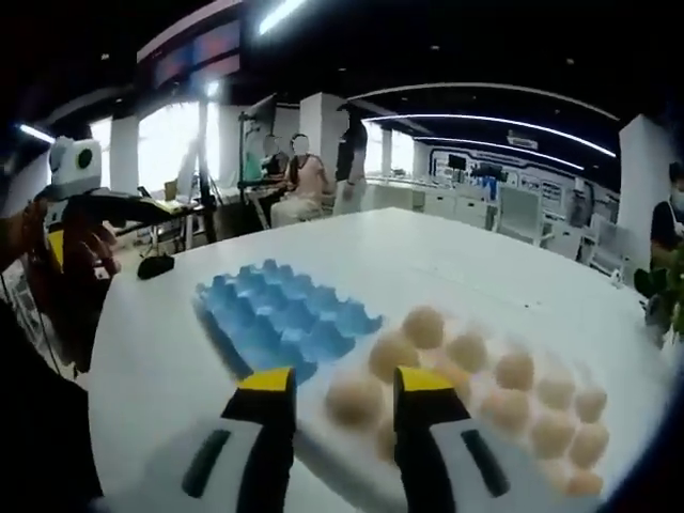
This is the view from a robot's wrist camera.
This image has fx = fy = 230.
Please estimate how far the spot at (x=455, y=229) lies from the spot at (x=281, y=96). In m, please.
4.85 metres
Tell me the distance from the camera to the spot at (x=492, y=117). In m, please.
3.39 metres
Can you tell how far the spot at (x=265, y=203) is from the camera (m)?
2.19 metres
Compute the norm of the vector from the spot at (x=492, y=117) to the spot at (x=265, y=203). In m, please.
5.01 metres
Where along the depth axis is the spot at (x=281, y=96), counting from the camera (m)?
3.70 metres
The spot at (x=515, y=314): less than 0.44 metres from camera?
yes
